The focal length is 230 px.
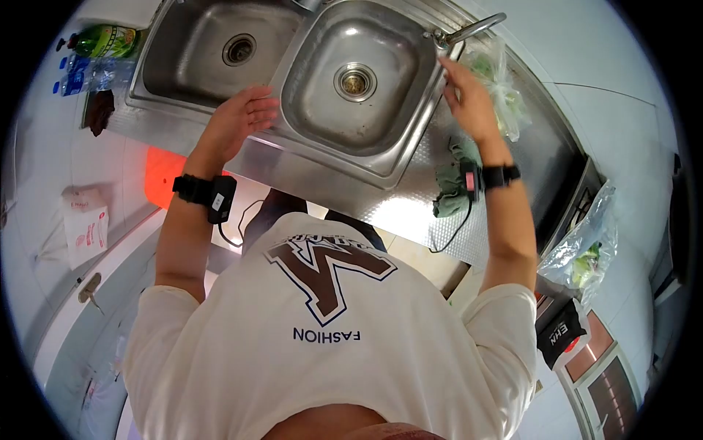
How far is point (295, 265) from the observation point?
0.252 meters

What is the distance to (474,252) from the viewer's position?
0.552 m

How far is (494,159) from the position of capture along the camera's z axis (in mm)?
270

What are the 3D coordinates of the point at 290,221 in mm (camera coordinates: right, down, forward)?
(-118, -15, 474)

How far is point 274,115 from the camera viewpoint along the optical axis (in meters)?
0.365

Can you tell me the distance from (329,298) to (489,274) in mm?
247

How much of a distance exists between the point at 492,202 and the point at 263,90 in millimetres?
408

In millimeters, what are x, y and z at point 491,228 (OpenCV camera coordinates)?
(232, 1, 302)

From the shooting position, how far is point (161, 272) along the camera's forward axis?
252 mm

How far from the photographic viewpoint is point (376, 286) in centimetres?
23.8

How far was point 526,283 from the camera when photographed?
0.235 m

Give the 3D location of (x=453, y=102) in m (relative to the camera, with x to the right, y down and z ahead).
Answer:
(0.173, -0.199, 0.286)

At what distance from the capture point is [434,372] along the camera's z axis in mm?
158

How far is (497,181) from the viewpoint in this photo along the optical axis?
0.919ft
